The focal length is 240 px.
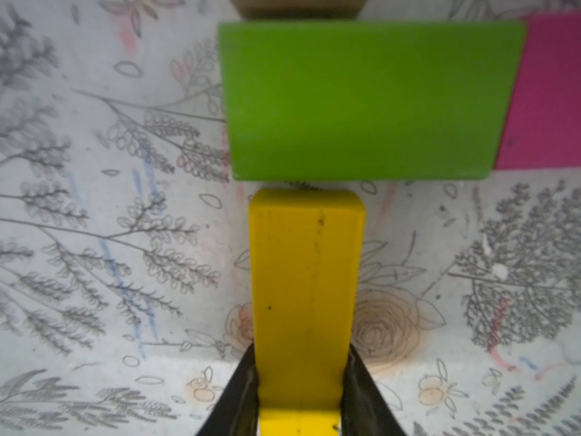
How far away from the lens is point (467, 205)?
0.239 feet

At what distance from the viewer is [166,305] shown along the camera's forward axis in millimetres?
90

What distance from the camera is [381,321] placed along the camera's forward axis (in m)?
0.09

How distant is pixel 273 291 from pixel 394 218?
0.04 meters

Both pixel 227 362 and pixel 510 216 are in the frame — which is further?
pixel 227 362

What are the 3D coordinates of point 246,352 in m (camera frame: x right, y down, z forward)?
(-0.016, 0.045, 0.089)

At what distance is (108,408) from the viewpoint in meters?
0.11

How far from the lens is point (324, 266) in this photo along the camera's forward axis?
65 millimetres

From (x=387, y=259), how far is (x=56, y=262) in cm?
11.2

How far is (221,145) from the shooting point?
0.07 metres

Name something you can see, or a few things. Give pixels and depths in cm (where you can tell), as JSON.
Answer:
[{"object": "short pink wooden block", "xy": [577, 89], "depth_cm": 4.9}, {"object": "short green wooden block", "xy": [366, 98]}, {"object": "long yellow wooden block", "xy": [305, 286], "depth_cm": 6.8}]

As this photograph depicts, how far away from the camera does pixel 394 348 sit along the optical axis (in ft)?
0.31

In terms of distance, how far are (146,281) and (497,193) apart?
0.12 metres

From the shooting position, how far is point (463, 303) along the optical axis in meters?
0.09

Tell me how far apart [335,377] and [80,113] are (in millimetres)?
105

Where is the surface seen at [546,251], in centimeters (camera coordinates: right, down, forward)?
(8.5, 1.0, 7.7)

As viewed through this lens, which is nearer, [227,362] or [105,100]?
[105,100]
